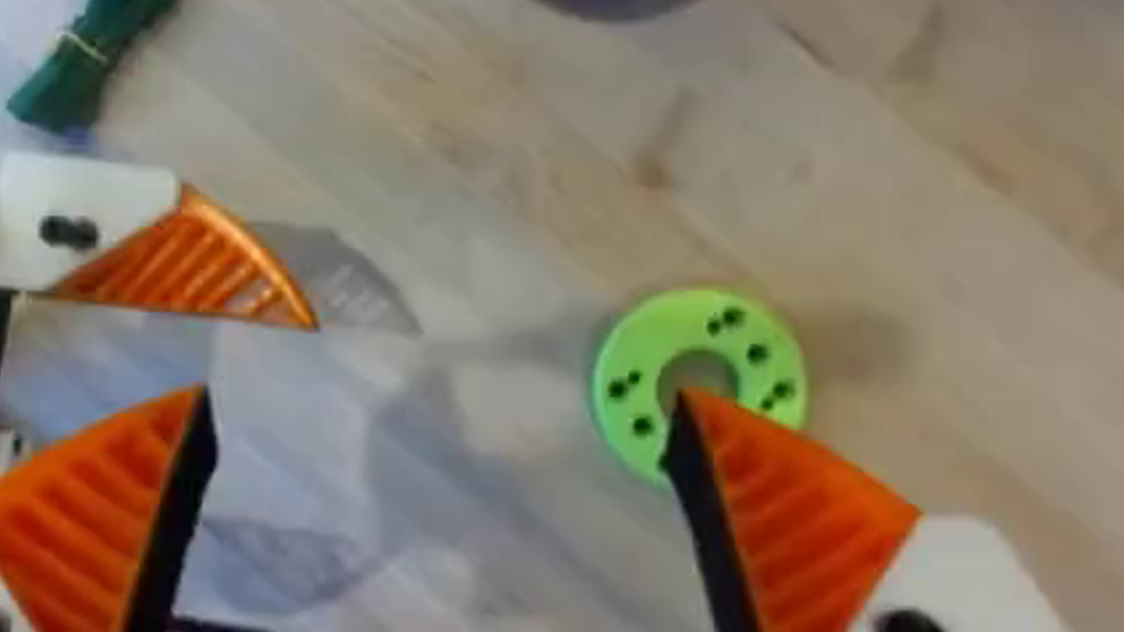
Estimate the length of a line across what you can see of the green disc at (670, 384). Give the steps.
Physical size ≈ 8.8 cm
Edge pixels: (595, 414), (791, 337)
Apparent size = √((791 - 595)² + (414 - 337)²) = 211 px
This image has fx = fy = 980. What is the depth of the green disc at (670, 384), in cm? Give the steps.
Distance from the camera = focal length · physical size / apparent size = 980 · 8.8 / 211 = 40.9 cm
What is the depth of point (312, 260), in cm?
45.2
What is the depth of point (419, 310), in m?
0.448
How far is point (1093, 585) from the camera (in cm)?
42.1
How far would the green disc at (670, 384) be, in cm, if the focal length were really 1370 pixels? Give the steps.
Distance from the camera = focal length · physical size / apparent size = 1370 · 8.8 / 211 = 57.1 cm
